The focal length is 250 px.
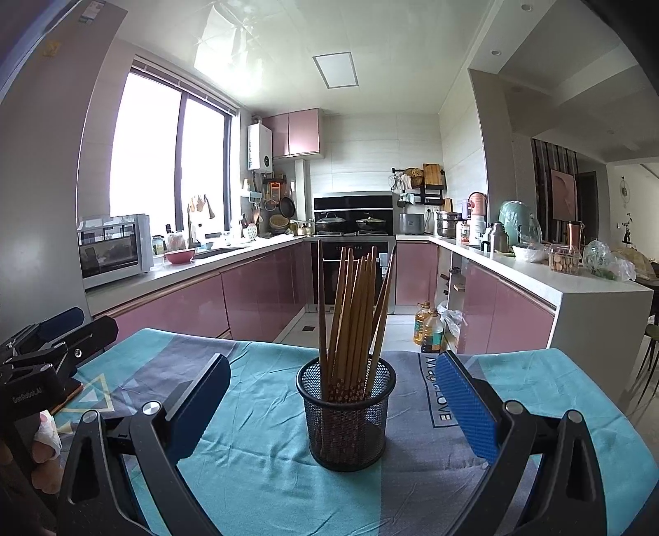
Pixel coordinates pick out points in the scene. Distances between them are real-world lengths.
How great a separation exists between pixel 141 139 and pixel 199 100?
2.482 feet

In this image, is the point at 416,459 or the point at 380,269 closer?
the point at 416,459

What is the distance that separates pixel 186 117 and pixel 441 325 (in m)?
2.53

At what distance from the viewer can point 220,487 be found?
0.16m

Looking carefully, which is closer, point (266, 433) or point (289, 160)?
point (266, 433)

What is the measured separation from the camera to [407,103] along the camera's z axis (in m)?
2.10

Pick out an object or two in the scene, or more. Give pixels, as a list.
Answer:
- wall-mounted water heater [260,147]

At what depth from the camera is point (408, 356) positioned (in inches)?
14.89

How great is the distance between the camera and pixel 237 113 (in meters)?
1.97

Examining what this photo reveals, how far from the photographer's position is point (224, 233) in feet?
6.98

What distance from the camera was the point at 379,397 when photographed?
0.584 ft

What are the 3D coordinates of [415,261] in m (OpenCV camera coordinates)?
(0.786, -0.226, 2.257)

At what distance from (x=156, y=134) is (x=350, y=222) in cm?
197.6

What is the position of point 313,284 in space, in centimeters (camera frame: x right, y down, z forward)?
(-17.6, -1.3, 249.3)

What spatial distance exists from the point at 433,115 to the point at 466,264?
215.3 centimetres

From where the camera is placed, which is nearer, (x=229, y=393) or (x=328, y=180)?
(x=229, y=393)

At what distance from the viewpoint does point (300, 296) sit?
2.47 m

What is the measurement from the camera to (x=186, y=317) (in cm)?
88.7
